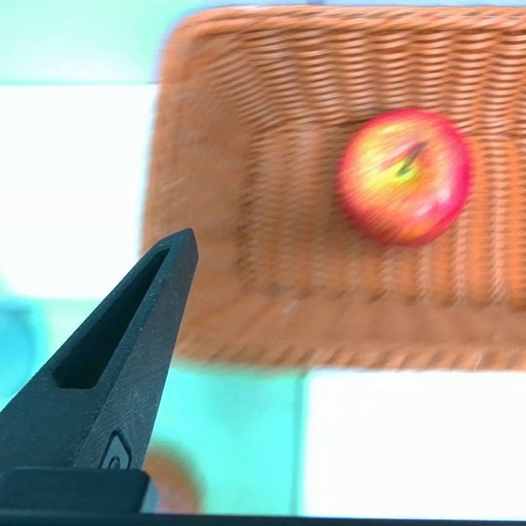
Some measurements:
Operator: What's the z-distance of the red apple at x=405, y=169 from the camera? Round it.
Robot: 26 centimeters.
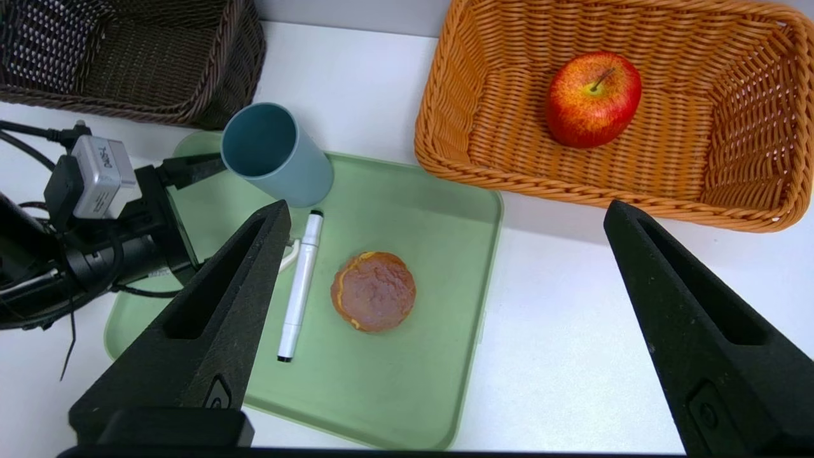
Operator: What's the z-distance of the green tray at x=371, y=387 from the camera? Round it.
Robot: 39 centimeters.
